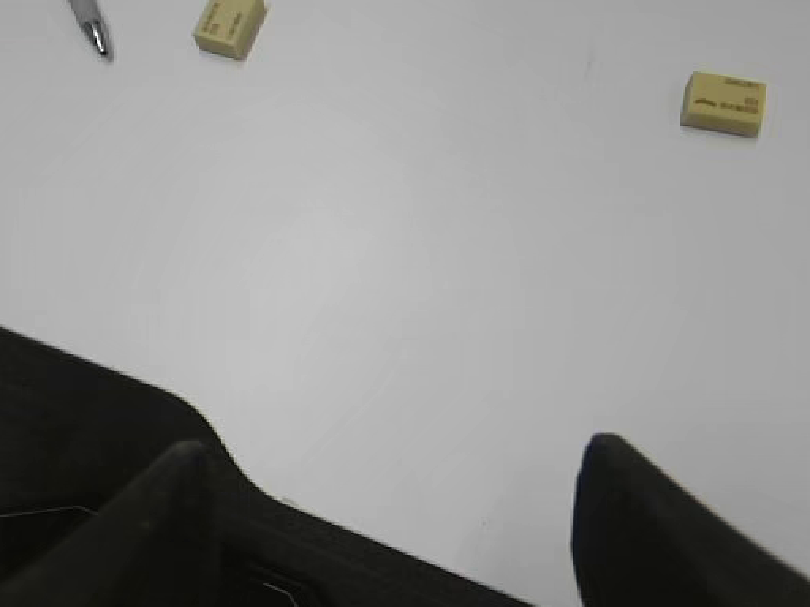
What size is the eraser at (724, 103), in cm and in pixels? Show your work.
Actual size ≈ 3.2 cm
Edges: (686, 97), (762, 110)
Size in pixels = √((762 − 686)² + (110 − 97)²) = 77 px
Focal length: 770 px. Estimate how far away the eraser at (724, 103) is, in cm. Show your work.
Distance from the camera = focal length × actual size ÷ size in pixels = 770 × 3.2 ÷ 77 = 32.0 cm
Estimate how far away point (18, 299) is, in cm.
33.3
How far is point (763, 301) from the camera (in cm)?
32.3
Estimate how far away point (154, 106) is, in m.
0.357
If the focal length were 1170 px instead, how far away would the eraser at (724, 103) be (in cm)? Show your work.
Distance from the camera = focal length × actual size ÷ size in pixels = 1170 × 3.2 ÷ 77 = 48.6 cm
